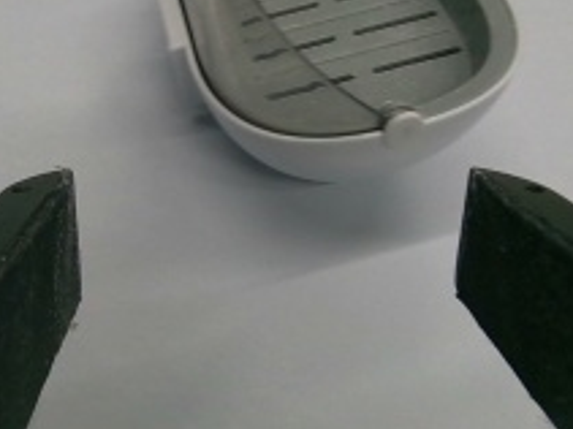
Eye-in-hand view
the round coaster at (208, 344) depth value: no round coaster in view
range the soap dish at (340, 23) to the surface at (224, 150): 0.054 meters
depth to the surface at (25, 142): 0.173 meters
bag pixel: no bag in view
